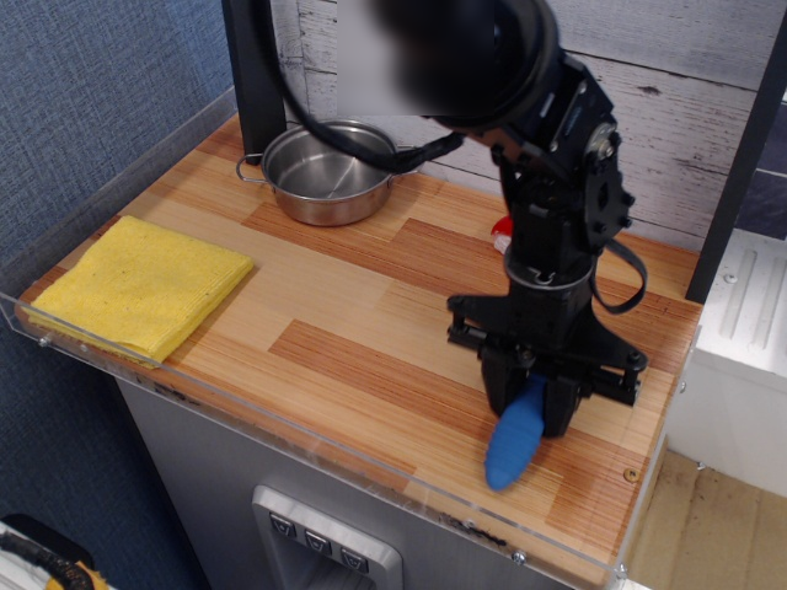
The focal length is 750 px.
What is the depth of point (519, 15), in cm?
21.3
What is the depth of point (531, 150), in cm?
26.3
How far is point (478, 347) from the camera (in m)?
0.40
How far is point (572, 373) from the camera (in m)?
0.37
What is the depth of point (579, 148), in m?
0.28
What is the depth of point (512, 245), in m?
0.34
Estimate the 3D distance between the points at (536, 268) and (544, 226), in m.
0.02
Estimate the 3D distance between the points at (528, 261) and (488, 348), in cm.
6.5
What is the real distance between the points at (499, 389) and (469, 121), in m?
0.20
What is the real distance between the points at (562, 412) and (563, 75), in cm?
18.5
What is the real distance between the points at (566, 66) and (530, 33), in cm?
4.8
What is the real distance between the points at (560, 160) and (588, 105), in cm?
2.2
